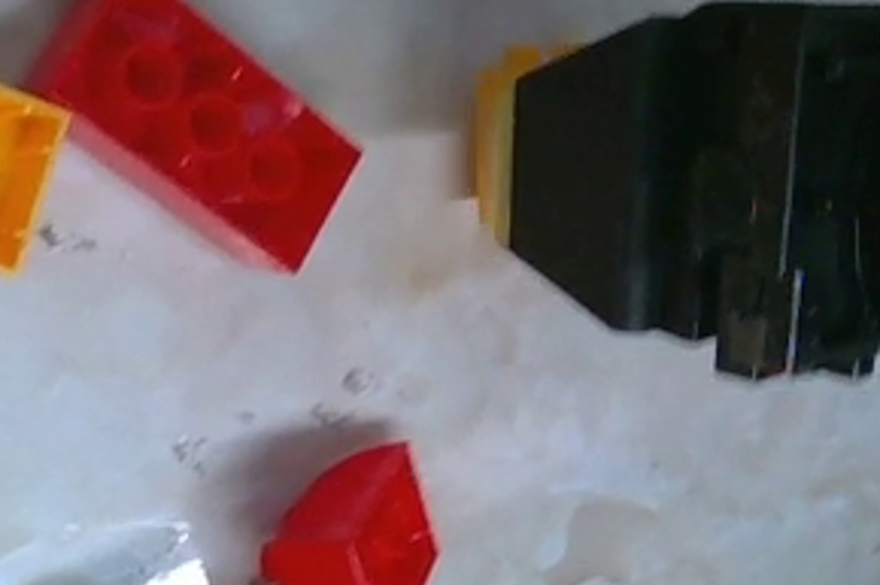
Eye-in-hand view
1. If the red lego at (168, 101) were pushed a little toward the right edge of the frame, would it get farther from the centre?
No
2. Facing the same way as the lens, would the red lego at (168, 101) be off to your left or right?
Left
